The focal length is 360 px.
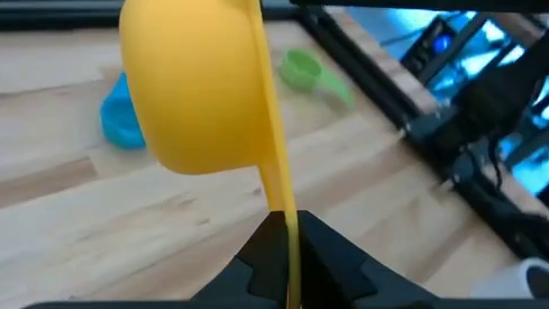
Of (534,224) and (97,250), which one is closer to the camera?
(97,250)

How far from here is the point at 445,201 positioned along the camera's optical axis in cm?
61.4

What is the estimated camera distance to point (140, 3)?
11.4 cm

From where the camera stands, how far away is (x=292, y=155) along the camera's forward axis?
0.519 meters

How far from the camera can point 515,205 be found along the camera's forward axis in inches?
27.27

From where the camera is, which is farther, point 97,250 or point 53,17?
point 53,17

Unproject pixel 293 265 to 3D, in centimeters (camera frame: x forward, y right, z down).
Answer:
(8.9, 0.5, 2.7)

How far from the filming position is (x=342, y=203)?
49.6cm

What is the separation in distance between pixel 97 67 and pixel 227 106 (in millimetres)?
425

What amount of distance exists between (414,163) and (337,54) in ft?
0.988

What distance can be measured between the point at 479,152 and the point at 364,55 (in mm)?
306

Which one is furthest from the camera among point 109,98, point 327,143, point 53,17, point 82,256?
point 327,143

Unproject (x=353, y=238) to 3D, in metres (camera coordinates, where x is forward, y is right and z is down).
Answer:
(0.461, 0.098, 0.106)

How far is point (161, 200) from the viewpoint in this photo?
37.3 cm

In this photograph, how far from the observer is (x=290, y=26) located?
2.698 feet

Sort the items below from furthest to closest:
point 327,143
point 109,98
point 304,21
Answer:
point 304,21 → point 327,143 → point 109,98

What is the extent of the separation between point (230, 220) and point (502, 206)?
0.485 metres

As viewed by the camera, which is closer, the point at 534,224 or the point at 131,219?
the point at 131,219

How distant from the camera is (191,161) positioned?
0.398 feet

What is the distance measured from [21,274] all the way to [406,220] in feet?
1.540

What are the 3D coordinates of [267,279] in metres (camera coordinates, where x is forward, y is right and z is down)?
(0.065, -0.001, 0.022)

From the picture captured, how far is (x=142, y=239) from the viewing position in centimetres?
33.5

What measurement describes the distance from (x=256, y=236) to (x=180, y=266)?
0.908 ft
